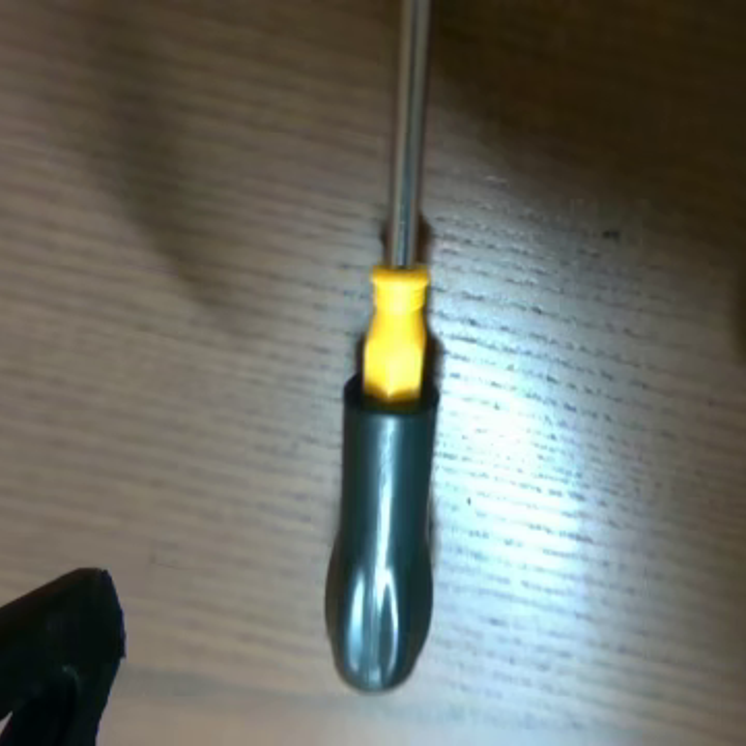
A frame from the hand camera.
Q1. Project the fingertip-to-screwdriver near column 382, row 581 vector onto the approach axis: how long is it?
A: 32mm B: 21mm C: 8mm D: 13mm
A1. A

Q2. Could you tell me how far to the left or right the screwdriver near column 382, row 581 is from the fingers, in millimeters?
A2. Left by 12mm.

